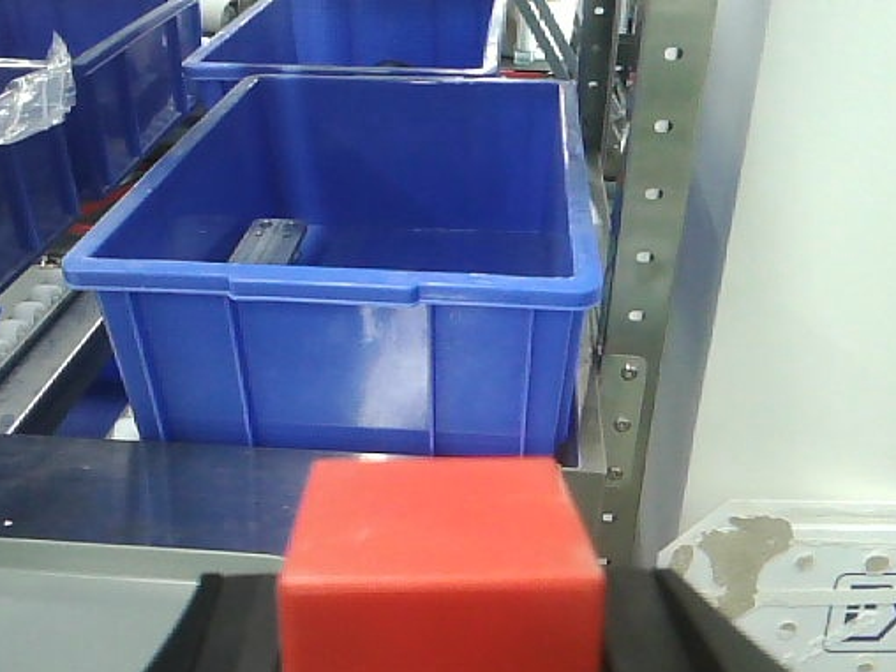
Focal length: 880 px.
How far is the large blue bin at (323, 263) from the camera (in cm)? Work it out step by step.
Real span ≈ 34.6 cm
Endpoints: (68, 258), (600, 269)
Apparent span = sqrt((600 - 68)^2 + (269 - 258)^2) = 532 px
Depth = focal length * real span / apparent span = 880 * 34.6 / 532 = 57.2 cm
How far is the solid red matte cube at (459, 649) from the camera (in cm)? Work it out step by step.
Real span ≈ 3.2 cm
Endpoints: (283, 649), (600, 649)
Apparent span = 600 - 283 = 317 px
Depth = focal length * real span / apparent span = 880 * 3.2 / 317 = 8.9 cm
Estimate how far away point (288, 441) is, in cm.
64.3
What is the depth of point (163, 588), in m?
0.486
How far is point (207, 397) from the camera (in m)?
0.626
